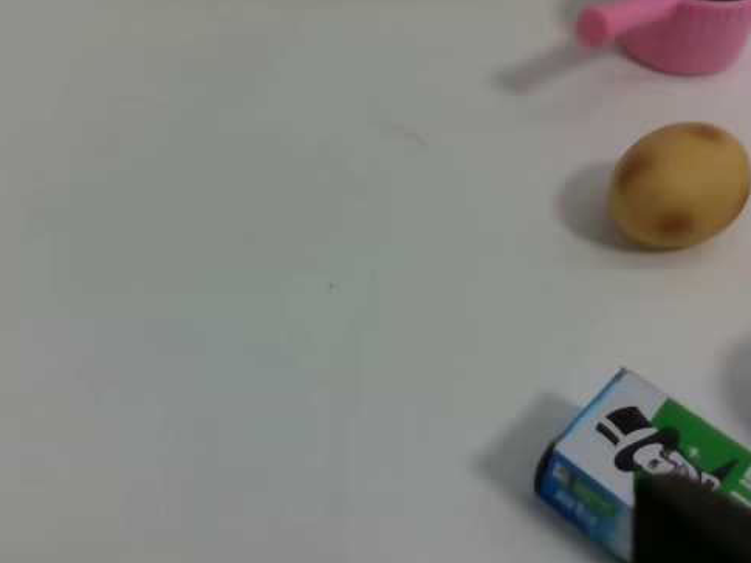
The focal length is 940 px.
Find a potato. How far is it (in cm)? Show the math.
Pixel: (680, 186)
Opposite edges: (680, 124), (680, 248)
Size in the image = 248 - 124 = 124 px
True size: about 6.4 cm
Depth = focal length * true size / size in the image = 940 * 6.4 / 124 = 48.5 cm
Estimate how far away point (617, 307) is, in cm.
49.1
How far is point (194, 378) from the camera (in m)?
0.456
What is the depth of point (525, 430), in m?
0.439
